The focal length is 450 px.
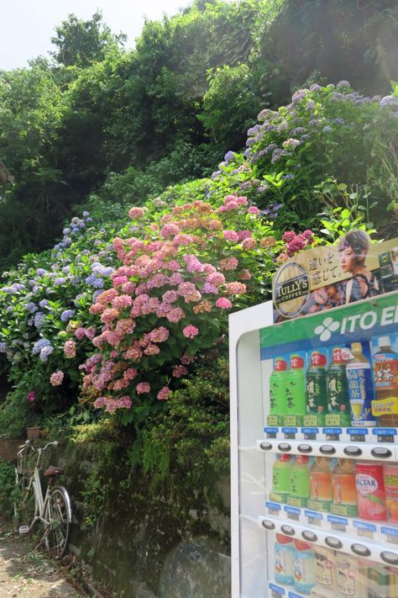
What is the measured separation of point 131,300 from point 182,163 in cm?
879

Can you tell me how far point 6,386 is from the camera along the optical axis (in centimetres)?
918

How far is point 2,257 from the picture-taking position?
14.7m

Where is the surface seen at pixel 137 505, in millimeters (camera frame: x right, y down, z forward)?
(-522, 1747, 3795)

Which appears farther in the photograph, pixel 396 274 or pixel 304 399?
pixel 304 399

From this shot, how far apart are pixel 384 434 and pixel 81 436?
156 inches

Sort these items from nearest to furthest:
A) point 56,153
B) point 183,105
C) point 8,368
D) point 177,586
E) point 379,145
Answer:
point 177,586 → point 379,145 → point 8,368 → point 183,105 → point 56,153

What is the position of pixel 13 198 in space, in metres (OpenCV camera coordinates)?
(-6.69, -3.64, 16.22)

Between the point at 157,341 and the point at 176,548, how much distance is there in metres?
1.50

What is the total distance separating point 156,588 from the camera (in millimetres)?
3258

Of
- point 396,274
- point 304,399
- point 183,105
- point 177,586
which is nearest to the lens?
point 396,274

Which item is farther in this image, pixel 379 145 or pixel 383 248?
pixel 379 145

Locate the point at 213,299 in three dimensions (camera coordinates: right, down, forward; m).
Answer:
(0.12, 0.01, 3.77)

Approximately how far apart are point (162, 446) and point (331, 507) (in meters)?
1.86

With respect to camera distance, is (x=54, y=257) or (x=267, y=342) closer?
(x=267, y=342)

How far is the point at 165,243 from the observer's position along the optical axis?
388 centimetres

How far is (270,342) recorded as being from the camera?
2.47 metres

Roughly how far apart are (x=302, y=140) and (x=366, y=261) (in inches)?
180

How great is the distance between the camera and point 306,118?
20.1 ft

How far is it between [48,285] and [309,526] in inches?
224

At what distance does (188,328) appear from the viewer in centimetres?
349

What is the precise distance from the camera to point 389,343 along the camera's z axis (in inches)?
73.4

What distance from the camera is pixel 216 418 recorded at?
340 centimetres
